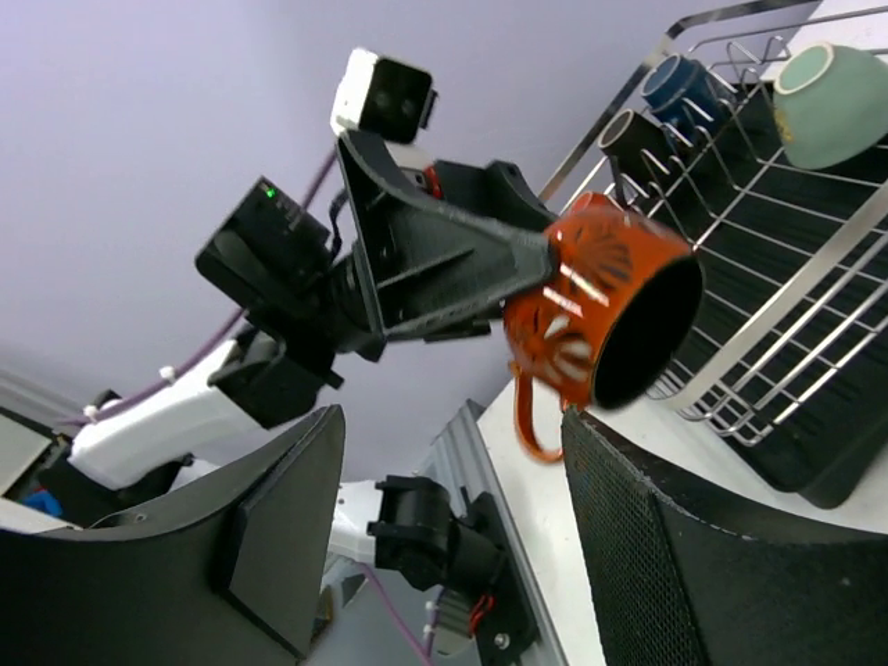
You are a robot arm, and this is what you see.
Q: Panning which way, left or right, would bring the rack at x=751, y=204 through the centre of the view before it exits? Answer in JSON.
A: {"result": "right"}
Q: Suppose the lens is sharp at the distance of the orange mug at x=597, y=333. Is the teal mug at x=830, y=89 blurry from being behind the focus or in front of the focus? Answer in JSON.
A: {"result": "behind the focus"}
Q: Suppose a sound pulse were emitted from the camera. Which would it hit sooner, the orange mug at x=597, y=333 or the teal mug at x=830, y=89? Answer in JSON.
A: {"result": "the orange mug"}
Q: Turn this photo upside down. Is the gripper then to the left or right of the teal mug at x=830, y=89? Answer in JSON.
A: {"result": "right"}
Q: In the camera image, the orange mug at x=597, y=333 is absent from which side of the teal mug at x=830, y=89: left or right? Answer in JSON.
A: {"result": "right"}
